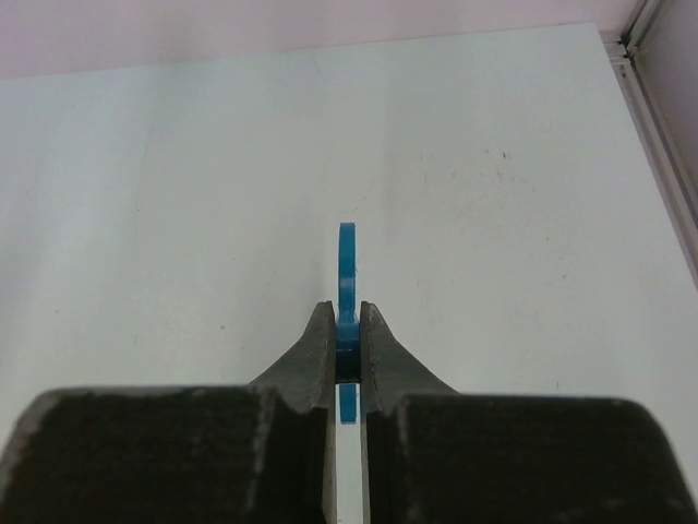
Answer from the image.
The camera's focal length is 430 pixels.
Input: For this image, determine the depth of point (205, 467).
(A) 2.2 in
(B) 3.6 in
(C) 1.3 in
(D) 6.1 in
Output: (C)
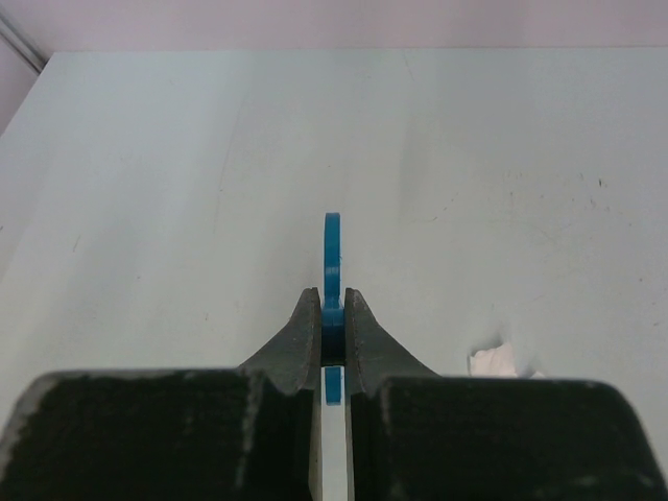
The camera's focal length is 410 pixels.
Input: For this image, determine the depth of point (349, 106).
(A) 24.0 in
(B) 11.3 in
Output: (A)
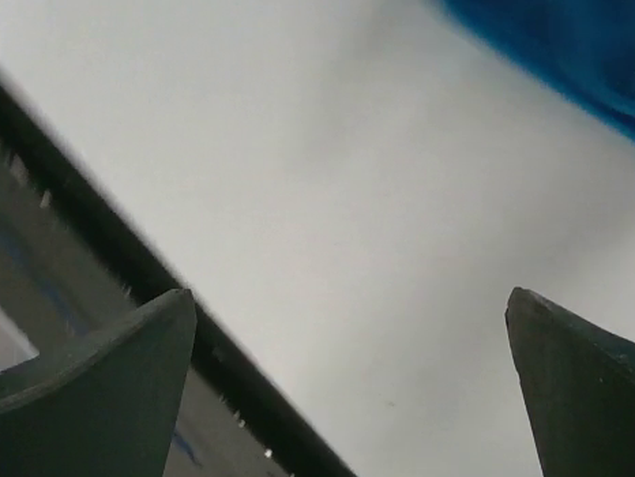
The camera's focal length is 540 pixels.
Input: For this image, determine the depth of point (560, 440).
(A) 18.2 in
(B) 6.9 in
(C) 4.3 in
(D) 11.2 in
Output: (C)
